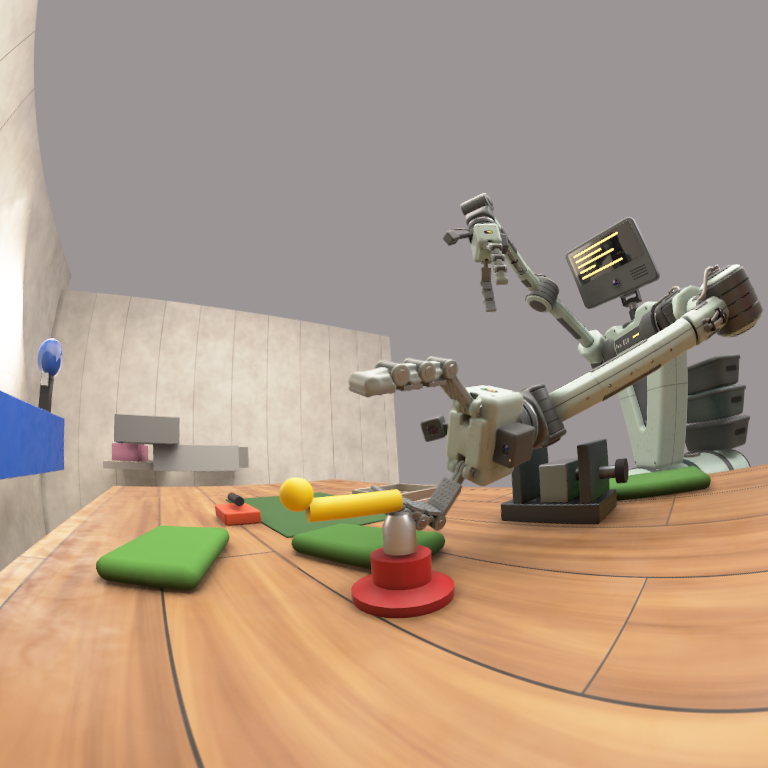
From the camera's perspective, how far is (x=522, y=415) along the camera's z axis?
29.5cm

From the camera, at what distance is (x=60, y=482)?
1.484 meters

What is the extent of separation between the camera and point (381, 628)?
16.7 centimetres

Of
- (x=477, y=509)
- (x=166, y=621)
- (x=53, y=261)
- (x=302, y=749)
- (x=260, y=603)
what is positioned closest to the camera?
(x=302, y=749)

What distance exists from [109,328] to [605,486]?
9.291ft

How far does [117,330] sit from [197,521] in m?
2.312

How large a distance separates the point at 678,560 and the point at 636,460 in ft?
2.487

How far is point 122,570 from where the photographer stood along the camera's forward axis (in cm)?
18.3

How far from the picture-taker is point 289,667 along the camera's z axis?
0.123m

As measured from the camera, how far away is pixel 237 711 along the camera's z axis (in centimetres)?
8.2

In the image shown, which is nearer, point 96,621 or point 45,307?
point 96,621

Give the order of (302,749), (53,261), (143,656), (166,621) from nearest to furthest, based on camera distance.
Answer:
(302,749), (143,656), (166,621), (53,261)

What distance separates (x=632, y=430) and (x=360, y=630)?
0.930 metres

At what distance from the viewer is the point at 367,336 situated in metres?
3.379

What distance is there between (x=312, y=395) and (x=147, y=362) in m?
1.411

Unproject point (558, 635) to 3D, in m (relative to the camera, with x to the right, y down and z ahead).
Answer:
(0.093, 0.134, 0.128)

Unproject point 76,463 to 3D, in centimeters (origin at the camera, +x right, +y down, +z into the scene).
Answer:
(-211.4, 54.7, 159.5)

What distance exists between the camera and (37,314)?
129.0 cm

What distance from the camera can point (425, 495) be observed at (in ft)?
1.971

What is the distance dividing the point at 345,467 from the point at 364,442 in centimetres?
31.1

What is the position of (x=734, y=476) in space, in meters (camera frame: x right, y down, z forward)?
(0.529, 0.140, 0.297)

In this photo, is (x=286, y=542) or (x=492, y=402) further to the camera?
(x=286, y=542)

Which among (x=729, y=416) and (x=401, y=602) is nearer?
(x=401, y=602)
